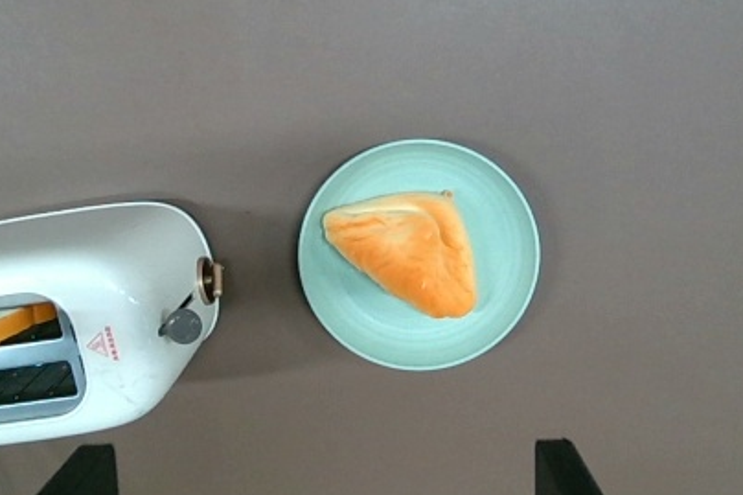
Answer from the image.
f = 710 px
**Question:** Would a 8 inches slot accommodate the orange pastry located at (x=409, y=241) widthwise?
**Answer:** Yes

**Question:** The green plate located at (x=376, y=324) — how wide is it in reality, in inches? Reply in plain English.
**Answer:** I'd say 7.9 inches.

